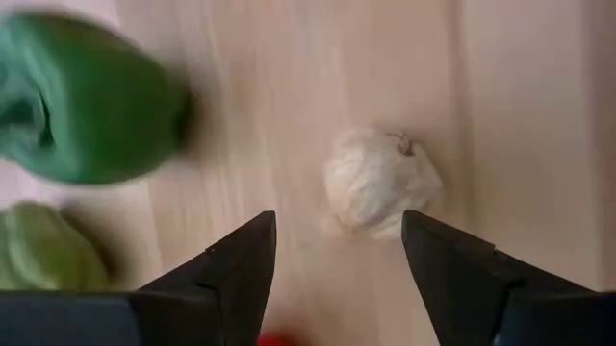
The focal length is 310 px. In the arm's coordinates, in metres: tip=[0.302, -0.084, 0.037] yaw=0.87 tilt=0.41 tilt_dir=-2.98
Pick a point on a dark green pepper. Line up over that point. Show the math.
Dark green pepper: pixel (92, 100)
Where the gripper would land: (350, 218)
Gap right in the image ≈ -0.102 m
Gap up in the image ≈ 0.049 m
Image right, in the arm's axes = (cos(yaw), sin(yaw)) = (cos(0.87), sin(0.87)) = (0.645, 0.764)
Image up, in the arm's axes = (-sin(yaw), cos(yaw)) = (-0.764, 0.645)
Move = gap right × image right + gap up × image up = -0.102 × (0.645, 0.764) + 0.049 × (-0.764, 0.645) = (-0.103, -0.046) m
Target = tip + move = (0.302, -0.084) + (-0.103, -0.046) = (0.199, -0.130) m
Distance to move = √((-0.103)² + (-0.046)²) = 0.113 m
Lined up before moving (within 0.02 m)? 0.113 ≥ 0.02, so no
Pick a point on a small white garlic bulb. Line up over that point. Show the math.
Small white garlic bulb: pixel (383, 183)
Where the gripper would land: (350, 218)
Gap right in the image ≈ 0.013 m
Gap up in the image ≈ 0.015 m
Image right, in the arm's axes = (cos(yaw), sin(yaw)) = (cos(0.87), sin(0.87)) = (0.645, 0.764)
Image up, in the arm's axes = (-sin(yaw), cos(yaw)) = (-0.764, 0.645)
Move = gap right × image right + gap up × image up = 0.013 × (0.645, 0.764) + 0.015 × (-0.764, 0.645) = (-0.003, 0.020) m
Target = tip + move = (0.302, -0.084) + (-0.003, 0.020) = (0.299, -0.064) m
Distance to move = √((-0.003)² + 0.020²) = 0.02022 m
Lined up before moving (within 0.02 m)? 0.02022 ≥ 0.02, so no
